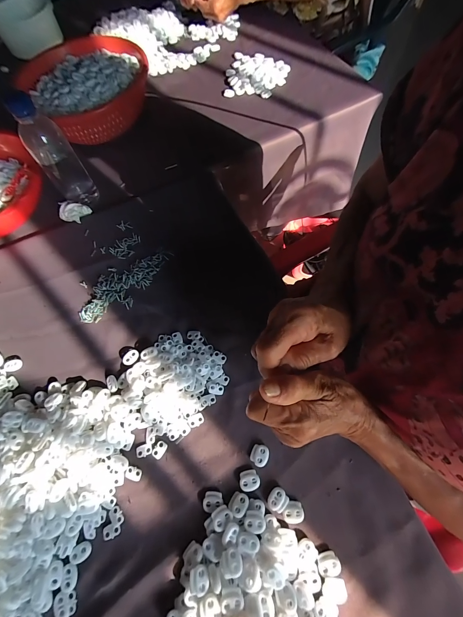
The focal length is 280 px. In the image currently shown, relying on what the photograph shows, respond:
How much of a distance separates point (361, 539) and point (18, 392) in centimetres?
43.9

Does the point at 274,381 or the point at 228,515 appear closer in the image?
the point at 274,381

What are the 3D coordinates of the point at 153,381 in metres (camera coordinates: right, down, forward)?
(-0.099, 0.092, 0.350)

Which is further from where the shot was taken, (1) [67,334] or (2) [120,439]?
(1) [67,334]

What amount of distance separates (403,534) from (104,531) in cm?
31.5

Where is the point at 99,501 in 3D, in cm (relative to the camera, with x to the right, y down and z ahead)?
(-14.6, 21.4, 30.8)

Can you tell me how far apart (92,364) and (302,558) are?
12.83 inches

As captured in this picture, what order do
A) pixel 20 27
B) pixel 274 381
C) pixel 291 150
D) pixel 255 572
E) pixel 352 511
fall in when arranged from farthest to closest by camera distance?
1. pixel 20 27
2. pixel 291 150
3. pixel 352 511
4. pixel 255 572
5. pixel 274 381

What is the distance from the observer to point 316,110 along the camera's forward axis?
559 mm

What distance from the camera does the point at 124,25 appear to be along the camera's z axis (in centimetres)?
67.2

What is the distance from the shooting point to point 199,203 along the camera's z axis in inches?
18.33

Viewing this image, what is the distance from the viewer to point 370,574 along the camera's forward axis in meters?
0.278

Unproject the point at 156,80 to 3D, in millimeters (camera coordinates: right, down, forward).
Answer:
(-174, -526, 625)

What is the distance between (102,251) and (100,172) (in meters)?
0.196

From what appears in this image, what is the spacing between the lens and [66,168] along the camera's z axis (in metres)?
0.467

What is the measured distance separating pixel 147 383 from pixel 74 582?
204 mm

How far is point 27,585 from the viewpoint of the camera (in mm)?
274

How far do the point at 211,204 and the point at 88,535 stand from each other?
0.471m

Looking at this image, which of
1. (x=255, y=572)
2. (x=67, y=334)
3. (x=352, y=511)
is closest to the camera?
(x=255, y=572)

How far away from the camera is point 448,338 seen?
0.592 feet

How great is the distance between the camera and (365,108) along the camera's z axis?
1.874 ft

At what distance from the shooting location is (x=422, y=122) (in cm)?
21.5

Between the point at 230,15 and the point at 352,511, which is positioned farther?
the point at 230,15
